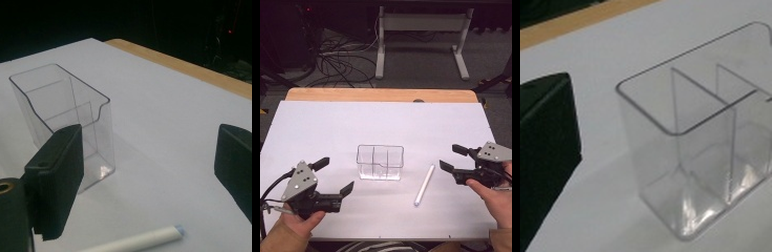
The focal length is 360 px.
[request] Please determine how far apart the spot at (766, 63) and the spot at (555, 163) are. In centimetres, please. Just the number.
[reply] 22.1
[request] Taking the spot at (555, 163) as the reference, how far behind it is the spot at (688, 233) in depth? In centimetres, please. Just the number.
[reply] 16.2
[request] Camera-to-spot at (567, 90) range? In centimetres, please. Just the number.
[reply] 9.2
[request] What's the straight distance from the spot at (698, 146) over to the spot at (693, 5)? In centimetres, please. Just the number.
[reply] 39.1
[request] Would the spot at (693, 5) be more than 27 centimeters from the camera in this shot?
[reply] yes
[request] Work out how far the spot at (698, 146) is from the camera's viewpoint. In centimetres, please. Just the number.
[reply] 19.6
